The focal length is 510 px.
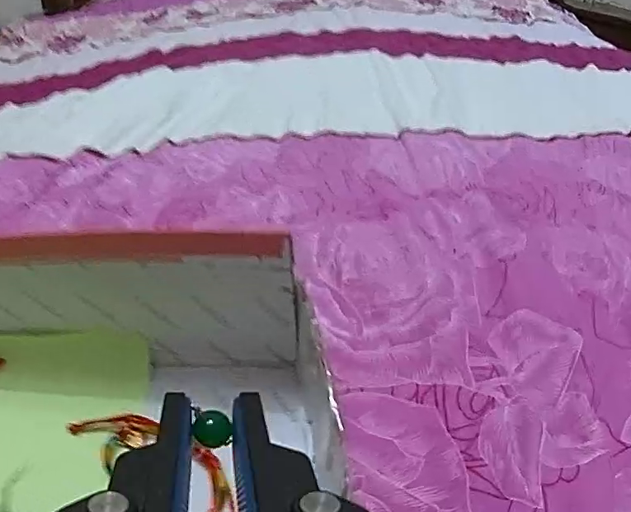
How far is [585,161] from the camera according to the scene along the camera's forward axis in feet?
1.334

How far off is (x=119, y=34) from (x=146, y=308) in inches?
41.43

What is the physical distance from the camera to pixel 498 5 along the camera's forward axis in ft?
3.629

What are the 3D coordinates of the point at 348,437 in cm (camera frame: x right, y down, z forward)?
(1.6, 7.4, 20.0)

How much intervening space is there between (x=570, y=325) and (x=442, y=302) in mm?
72

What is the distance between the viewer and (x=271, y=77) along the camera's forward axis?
594 millimetres

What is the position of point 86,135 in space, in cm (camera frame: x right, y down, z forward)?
(-22.8, -12.6, 46.8)

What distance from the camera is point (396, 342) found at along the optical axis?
0.235 metres

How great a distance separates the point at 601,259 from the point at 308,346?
0.700 ft

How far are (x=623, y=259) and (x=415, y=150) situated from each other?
195 millimetres

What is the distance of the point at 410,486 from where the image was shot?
0.177 metres

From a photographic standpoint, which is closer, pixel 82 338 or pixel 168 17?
pixel 82 338

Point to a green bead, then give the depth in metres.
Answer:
(210,429), 0.114 metres

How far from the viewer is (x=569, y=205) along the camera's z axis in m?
0.340

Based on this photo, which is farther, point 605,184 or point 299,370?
point 605,184

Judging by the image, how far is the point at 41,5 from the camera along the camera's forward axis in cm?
161.4

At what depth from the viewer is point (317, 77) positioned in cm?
59.1

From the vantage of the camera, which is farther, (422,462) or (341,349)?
(341,349)
